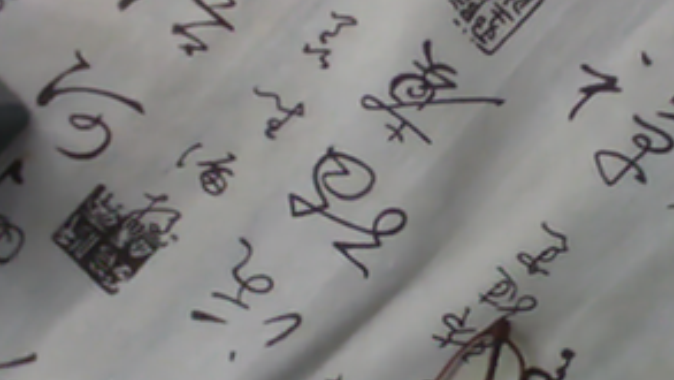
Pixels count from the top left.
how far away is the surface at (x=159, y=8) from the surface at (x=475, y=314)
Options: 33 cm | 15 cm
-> 15 cm
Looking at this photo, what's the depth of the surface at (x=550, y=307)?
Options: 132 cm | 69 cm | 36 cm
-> 36 cm
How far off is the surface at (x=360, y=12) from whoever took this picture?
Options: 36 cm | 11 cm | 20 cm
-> 36 cm
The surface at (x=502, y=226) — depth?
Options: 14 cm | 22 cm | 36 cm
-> 36 cm
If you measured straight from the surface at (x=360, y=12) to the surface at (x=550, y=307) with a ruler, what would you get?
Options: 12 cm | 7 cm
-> 12 cm
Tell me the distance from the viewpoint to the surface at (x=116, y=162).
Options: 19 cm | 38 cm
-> 38 cm
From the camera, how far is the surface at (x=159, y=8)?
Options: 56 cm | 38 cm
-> 38 cm
